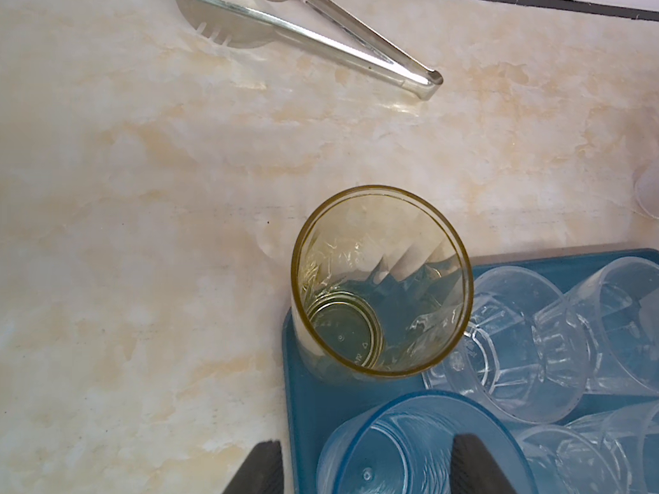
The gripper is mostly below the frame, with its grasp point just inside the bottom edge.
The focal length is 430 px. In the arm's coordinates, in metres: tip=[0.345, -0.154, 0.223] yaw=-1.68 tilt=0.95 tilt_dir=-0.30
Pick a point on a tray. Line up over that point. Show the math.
Tray: pixel (321, 405)
Going straight down, the gripper lands at: (284, 454)
Error right in the picture ≈ 0.022 m
Error up in the picture ≈ 0.028 m
Picture right, in the arm's axes = (cos(yaw), sin(yaw)) = (cos(-1.68), sin(-1.68)) = (-0.109, -0.994)
Picture up, in the arm's axes = (-sin(yaw), cos(yaw)) = (0.994, -0.109)
Move = error right * picture right + error up * picture up = 0.022 * (-0.109, -0.994) + 0.028 * (0.994, -0.109) = (0.025, -0.025) m
Goal = tip + move = (0.345, -0.154) + (0.025, -0.025) = (0.370, -0.179) m
Distance to move = sqrt(0.025^2 + (-0.025)^2) = 0.035 m
Lined up before moving (within 0.02 m)? 0.035 >= 0.02, so no
